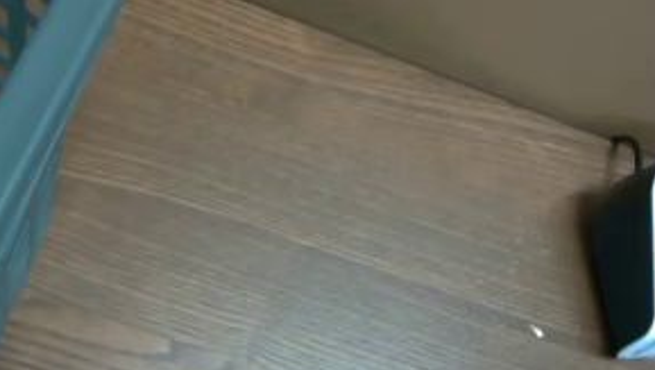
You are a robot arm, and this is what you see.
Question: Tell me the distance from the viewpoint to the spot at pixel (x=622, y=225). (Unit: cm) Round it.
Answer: It's about 51 cm away.

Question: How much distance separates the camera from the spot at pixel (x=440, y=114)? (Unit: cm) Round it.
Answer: About 56 cm from the camera.

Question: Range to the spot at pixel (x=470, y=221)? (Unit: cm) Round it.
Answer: Roughly 53 cm from the viewpoint.

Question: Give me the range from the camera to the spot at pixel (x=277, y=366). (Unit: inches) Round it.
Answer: 18 in, roughly.

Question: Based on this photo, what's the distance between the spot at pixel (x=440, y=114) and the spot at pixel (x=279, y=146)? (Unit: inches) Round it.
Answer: It's about 5 in.

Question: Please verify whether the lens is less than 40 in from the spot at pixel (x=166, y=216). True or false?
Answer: True.

